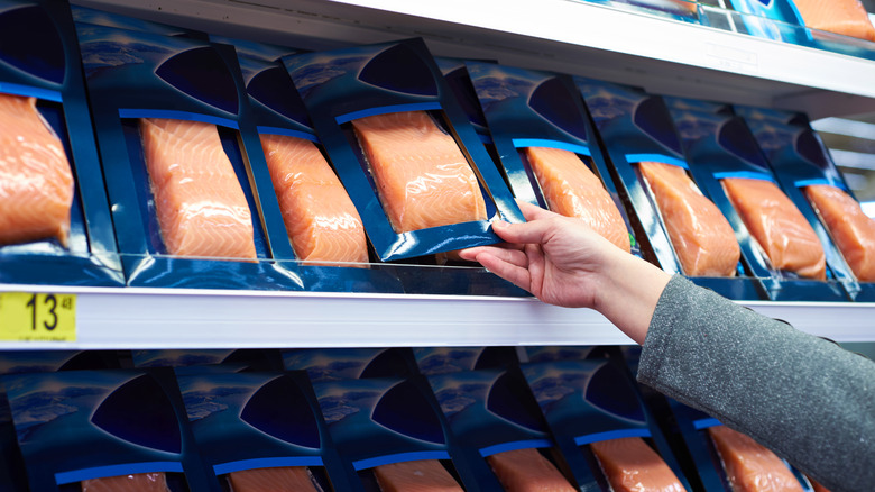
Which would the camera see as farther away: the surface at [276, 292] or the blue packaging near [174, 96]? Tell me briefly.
I think the blue packaging near [174, 96].
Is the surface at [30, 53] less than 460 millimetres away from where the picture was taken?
No
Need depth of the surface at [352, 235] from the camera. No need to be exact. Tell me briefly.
That's 771 millimetres.
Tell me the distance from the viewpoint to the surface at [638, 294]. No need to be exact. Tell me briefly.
770 millimetres.
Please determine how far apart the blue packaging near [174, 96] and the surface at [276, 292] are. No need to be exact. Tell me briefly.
They're about 201 millimetres apart.
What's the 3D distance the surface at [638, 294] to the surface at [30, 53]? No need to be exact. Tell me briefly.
~468 millimetres
